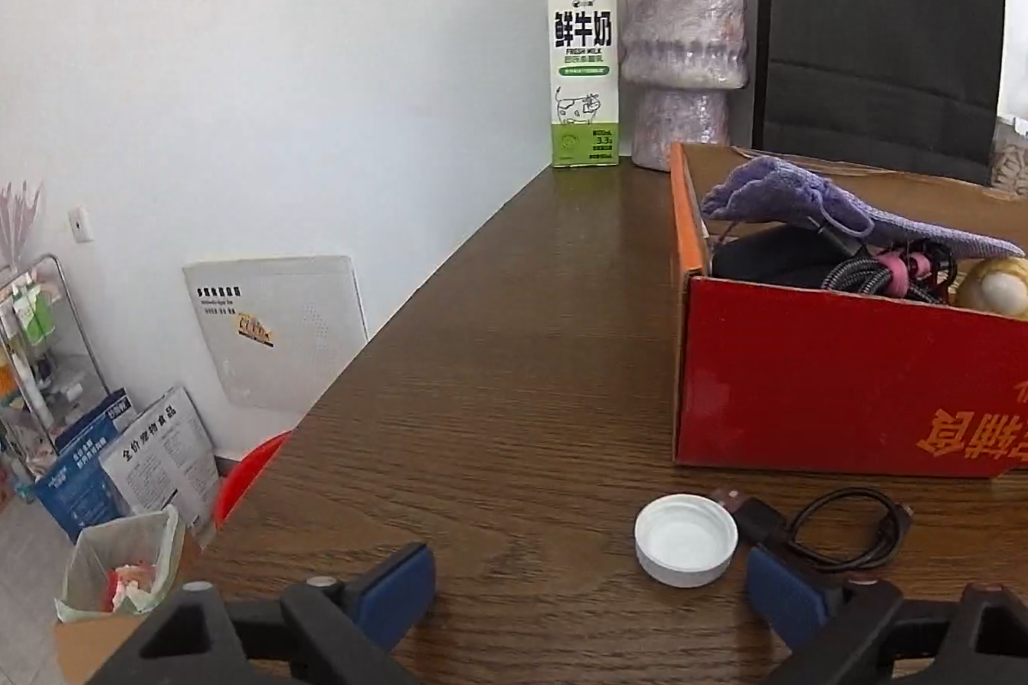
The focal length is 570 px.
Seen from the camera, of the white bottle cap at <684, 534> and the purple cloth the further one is the purple cloth.
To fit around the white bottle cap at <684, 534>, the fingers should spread twenty-nine millimetres.
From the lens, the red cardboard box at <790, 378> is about one hundred sixty-five millimetres away.
